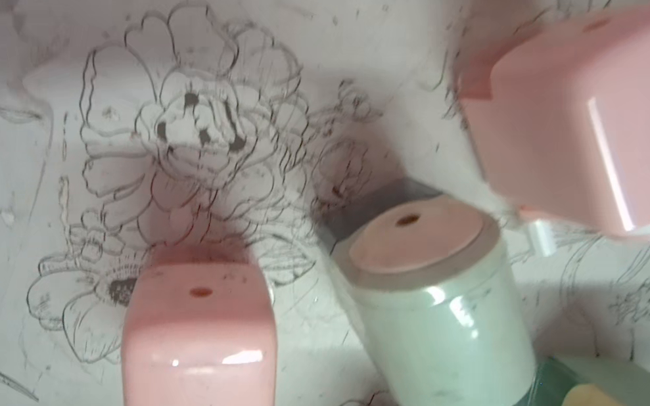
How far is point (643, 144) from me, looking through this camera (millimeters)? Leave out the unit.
163
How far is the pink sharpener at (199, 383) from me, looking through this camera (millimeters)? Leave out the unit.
144
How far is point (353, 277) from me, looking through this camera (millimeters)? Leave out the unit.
163
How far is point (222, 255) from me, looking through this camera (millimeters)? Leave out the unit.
214
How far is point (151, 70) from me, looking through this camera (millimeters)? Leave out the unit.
187
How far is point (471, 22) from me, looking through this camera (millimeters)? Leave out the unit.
219
